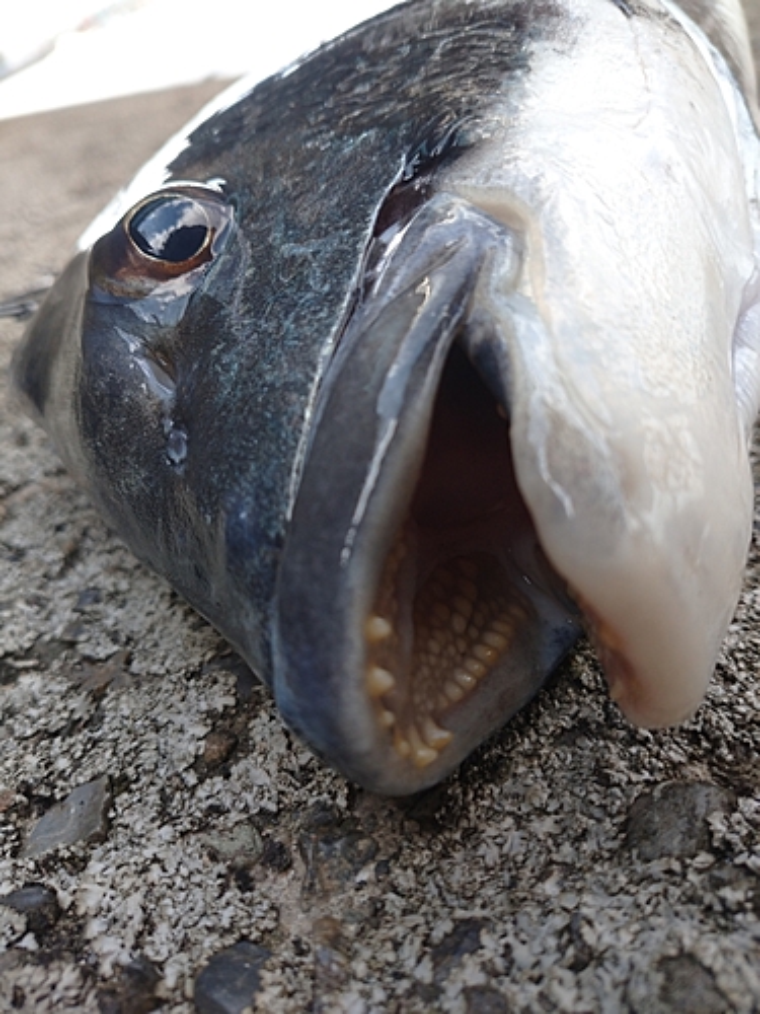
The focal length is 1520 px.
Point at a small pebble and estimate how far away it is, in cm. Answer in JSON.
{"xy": [71, 820], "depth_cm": 17.0}
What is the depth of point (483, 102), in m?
0.162
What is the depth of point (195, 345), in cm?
15.8
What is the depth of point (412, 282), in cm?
14.0
